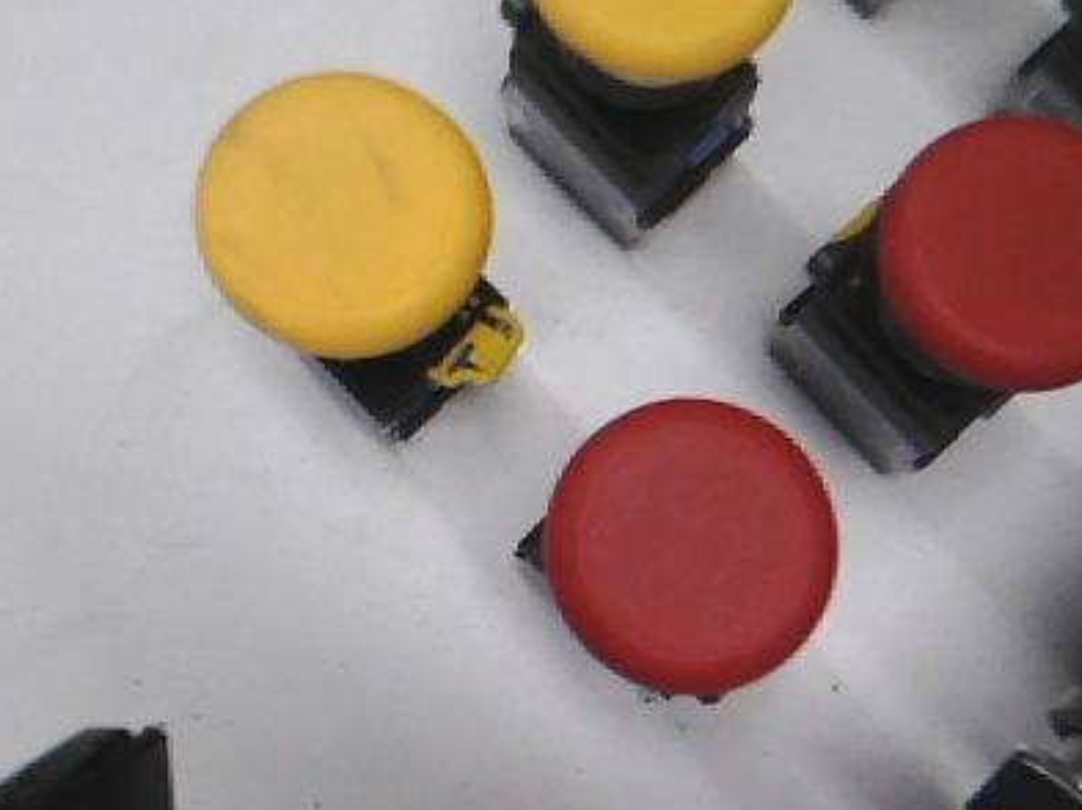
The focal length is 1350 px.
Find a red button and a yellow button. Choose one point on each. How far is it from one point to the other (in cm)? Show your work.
Red button: at (689, 522), depth ≈ 17.4 cm
Yellow button: at (345, 210), depth ≈ 17.4 cm
Gap in the image plane ≈ 6.0 cm
Depth gap = 17.4 - 17.4 = 0.0 cm
Distance = sqrt(gap in the image plane^2 + depth gap^2) = sqrt(6.0^2 + 0.0^2) = 6.0 cm
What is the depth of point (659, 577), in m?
0.173
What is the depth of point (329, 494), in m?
0.243
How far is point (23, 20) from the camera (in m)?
0.249
